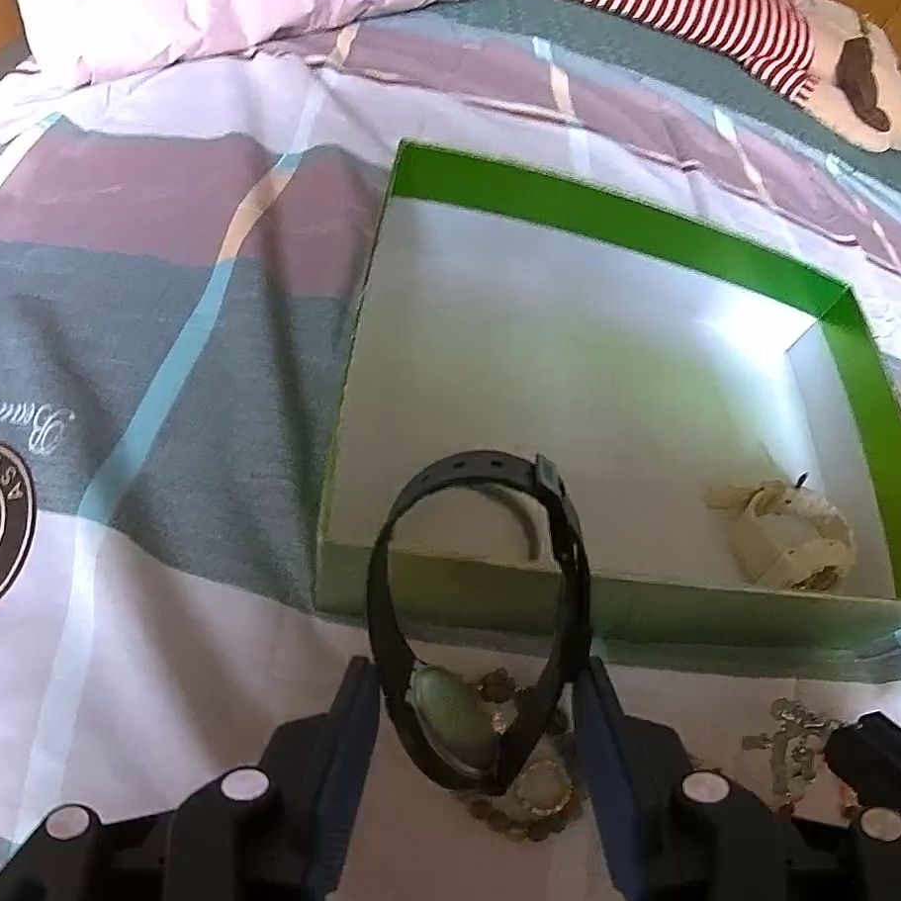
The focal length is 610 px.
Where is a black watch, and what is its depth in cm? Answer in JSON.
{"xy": [537, 481], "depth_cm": 13.3}
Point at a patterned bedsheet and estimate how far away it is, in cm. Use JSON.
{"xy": [115, 284], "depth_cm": 25.6}
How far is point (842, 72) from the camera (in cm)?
62.6
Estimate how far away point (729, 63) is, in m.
0.69
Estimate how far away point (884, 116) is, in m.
0.64
